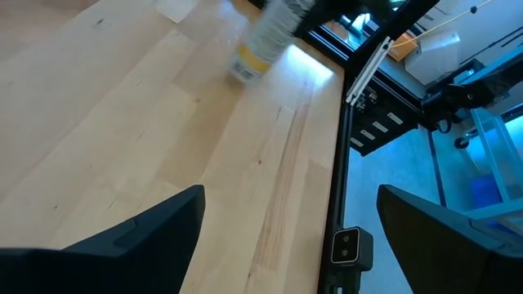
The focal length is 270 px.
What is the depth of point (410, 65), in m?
2.943
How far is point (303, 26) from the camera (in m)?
0.335
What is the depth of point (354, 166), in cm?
177.1
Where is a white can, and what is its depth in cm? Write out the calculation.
Pixel: (271, 37)
Edge pixels: (256, 26), (286, 46)
Apparent size = √((286 − 256)² + (46 − 26)²) = 36 px
Real size ≈ 5.1 cm
Distance = focal length × real size / apparent size = 270 × 5.1 / 36 = 38.2 cm
